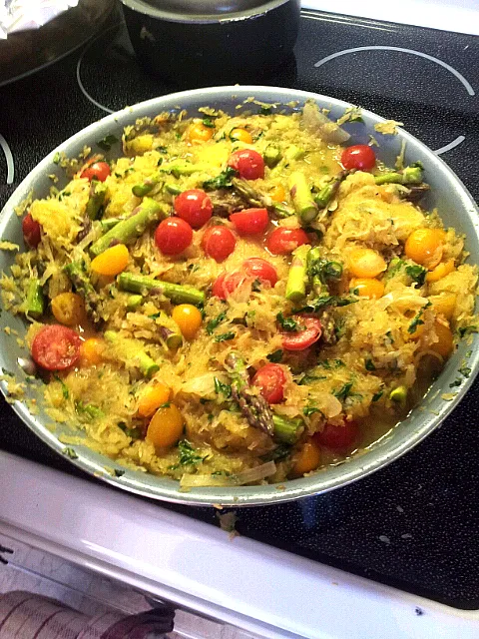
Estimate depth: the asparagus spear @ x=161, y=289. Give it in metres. 0.543 metres
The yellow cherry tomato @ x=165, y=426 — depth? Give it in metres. 0.491 metres
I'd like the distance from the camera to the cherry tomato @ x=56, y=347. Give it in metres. 0.527 metres
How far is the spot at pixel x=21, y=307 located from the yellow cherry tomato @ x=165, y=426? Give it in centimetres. 12.5 centimetres
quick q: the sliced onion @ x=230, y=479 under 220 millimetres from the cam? no
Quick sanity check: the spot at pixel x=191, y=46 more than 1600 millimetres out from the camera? no
